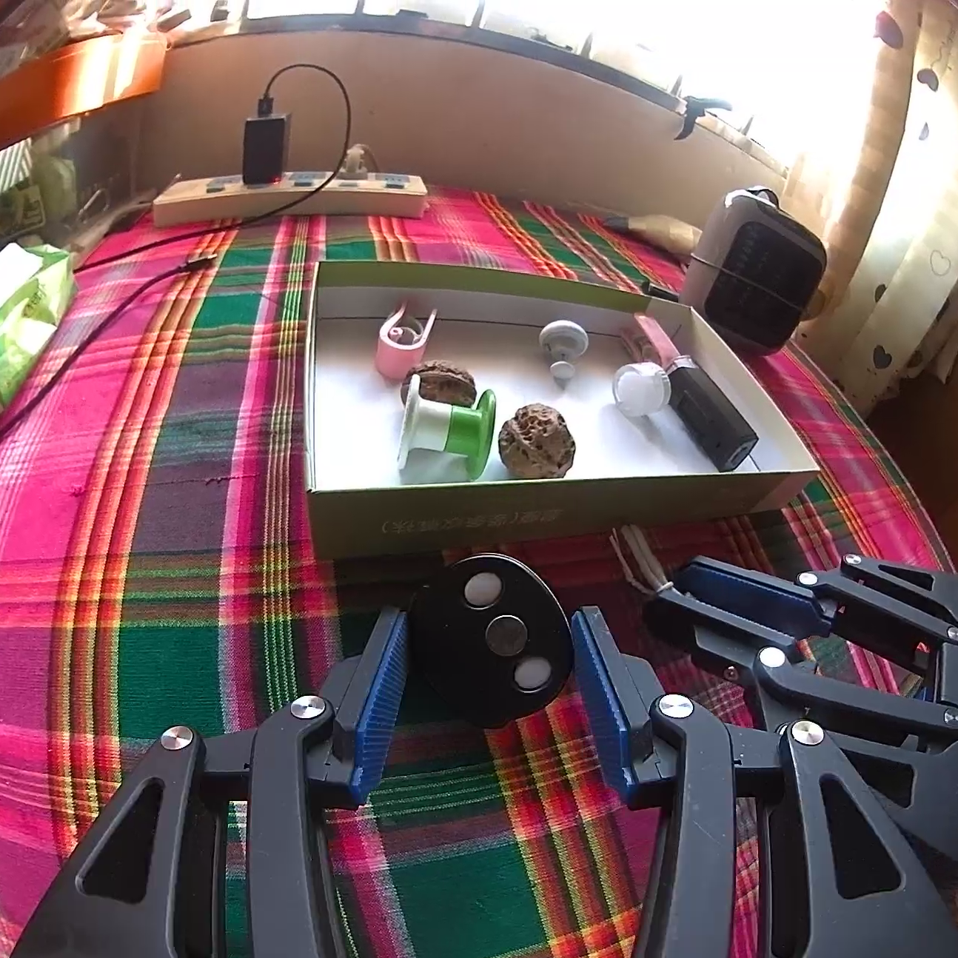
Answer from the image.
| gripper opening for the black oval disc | 0.041 meters |
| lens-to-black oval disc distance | 0.114 meters |
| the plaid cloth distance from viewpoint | 0.115 meters |
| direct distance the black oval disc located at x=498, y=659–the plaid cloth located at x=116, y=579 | 0.129 meters |
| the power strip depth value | 0.324 meters |
